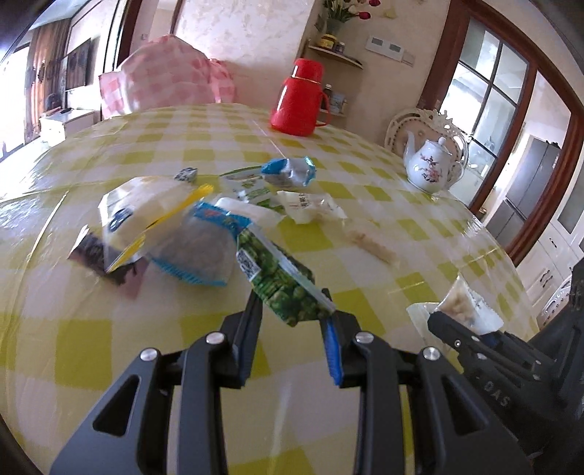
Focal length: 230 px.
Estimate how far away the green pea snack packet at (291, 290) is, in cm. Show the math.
True size: about 5.4 cm
Edge pixels: (237, 239), (321, 318)
Size in pixels = sqrt((321 - 237)^2 + (318 - 239)^2) = 115 px
Distance = focal length * true size / size in pixels = 230 * 5.4 / 115 = 10.8 cm
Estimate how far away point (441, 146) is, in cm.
47.9
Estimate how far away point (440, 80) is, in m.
0.937
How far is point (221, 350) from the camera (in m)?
0.068
